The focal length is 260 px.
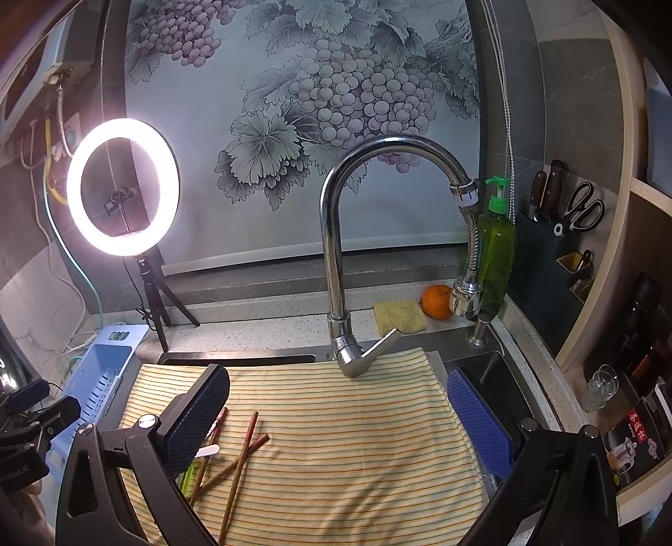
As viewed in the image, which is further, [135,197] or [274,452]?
[135,197]

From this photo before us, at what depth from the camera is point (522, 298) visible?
1.382 feet

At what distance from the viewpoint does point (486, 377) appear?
364 millimetres

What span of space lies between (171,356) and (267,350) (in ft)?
0.740

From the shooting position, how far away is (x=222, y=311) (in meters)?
0.533

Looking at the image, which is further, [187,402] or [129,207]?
[129,207]

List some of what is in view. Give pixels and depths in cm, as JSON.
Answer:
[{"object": "cloth", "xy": [357, 440], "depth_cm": 27.7}, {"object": "faucet", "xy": [336, 261], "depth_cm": 32.2}]

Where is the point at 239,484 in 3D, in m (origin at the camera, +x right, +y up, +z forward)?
(-0.118, -0.231, 0.230)

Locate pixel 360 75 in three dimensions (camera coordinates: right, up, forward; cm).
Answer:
(4.1, 38.9, 34.6)

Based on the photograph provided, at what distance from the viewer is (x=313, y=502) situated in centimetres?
21.3

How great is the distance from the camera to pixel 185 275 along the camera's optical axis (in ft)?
1.847

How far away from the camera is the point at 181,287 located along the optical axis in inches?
20.90

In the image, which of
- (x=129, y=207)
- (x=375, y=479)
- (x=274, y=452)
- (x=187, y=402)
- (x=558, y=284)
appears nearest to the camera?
(x=187, y=402)

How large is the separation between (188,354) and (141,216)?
319 mm

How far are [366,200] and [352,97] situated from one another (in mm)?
209

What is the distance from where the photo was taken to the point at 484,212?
490mm

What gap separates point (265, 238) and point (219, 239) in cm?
10.4

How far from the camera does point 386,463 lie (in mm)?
247
